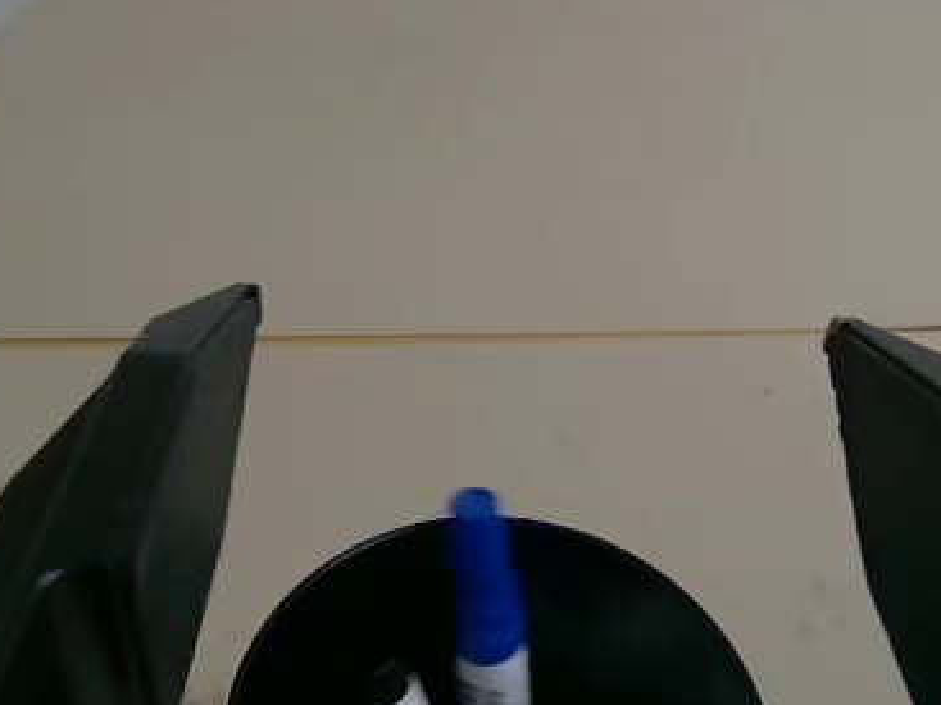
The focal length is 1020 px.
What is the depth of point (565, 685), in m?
0.202
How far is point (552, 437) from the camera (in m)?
0.366
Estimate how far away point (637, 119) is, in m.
0.568
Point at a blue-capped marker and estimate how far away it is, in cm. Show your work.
Pixel: (493, 660)
Endpoints: (458, 625), (525, 621)
Size in the image = sqrt((525 - 458)^2 + (625 - 621)^2) = 67 px
True size ≈ 1.2 cm
Depth = focal length * true size / size in the image = 1020 * 1.2 / 67 = 18.3 cm
